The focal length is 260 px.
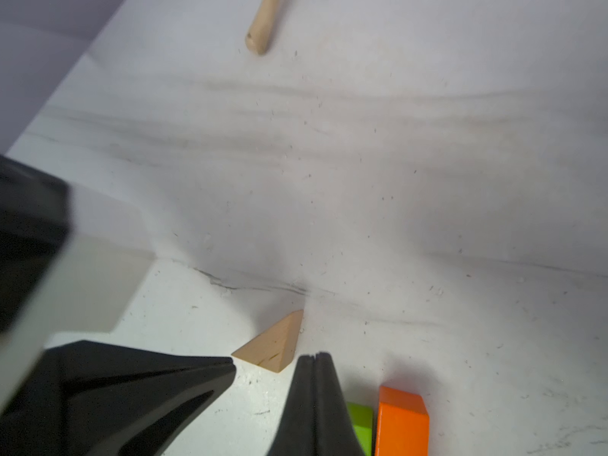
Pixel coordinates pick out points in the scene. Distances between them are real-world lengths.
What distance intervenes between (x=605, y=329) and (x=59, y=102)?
61.5 centimetres

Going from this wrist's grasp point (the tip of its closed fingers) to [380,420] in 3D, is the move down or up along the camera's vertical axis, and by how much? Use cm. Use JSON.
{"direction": "down", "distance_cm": 6.3}

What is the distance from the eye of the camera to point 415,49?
22.9 cm

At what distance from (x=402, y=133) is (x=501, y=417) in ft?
0.670

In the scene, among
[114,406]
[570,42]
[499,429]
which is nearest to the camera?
[114,406]

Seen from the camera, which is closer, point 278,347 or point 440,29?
point 278,347

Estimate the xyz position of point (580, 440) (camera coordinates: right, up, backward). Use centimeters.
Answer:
(17.0, -12.2, -15.3)

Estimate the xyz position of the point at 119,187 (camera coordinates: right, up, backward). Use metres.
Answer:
(-0.211, 0.044, -0.299)

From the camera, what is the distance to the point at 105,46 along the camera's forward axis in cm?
36.0

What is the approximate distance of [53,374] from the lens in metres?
0.102

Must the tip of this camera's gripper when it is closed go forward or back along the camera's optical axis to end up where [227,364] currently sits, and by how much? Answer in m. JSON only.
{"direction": "forward", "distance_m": 0.057}

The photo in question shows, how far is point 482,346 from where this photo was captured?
0.175 meters

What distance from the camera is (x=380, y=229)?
20.9cm

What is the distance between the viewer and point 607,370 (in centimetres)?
15.5

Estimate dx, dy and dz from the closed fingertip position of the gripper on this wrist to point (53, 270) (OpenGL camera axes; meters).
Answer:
(-0.059, 0.040, 0.038)

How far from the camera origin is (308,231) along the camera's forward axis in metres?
0.226

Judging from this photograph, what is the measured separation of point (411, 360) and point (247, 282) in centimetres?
14.4

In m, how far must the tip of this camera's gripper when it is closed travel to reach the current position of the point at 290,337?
0.102

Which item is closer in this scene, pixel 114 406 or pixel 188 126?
pixel 114 406

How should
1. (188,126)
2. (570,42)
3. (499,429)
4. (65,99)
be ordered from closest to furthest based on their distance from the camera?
1. (499,429)
2. (570,42)
3. (188,126)
4. (65,99)

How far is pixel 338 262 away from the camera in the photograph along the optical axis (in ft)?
0.702

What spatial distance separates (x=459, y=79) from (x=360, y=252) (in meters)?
0.163

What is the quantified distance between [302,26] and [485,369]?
332 millimetres

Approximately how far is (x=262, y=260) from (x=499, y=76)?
0.813ft

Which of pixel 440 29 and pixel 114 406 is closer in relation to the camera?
pixel 114 406

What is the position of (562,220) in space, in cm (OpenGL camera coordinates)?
(18.4, 0.5, -17.5)

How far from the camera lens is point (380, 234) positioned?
208 mm
